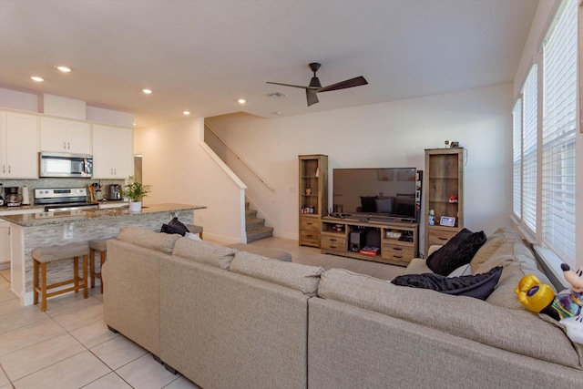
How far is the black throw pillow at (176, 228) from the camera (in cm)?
275.8
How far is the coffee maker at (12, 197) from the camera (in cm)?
448.4
